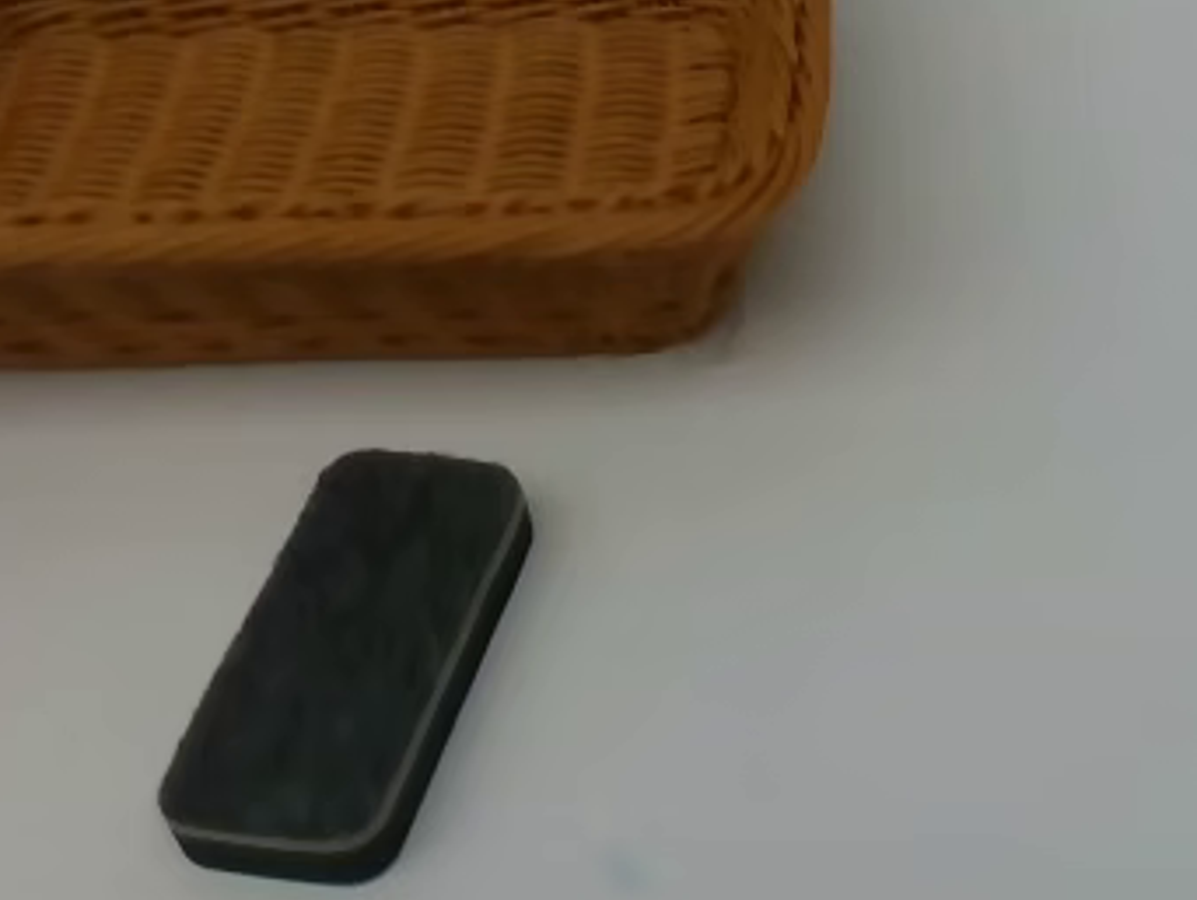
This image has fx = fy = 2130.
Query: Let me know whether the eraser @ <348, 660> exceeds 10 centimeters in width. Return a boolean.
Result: False
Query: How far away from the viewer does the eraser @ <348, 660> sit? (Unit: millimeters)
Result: 471 millimeters.
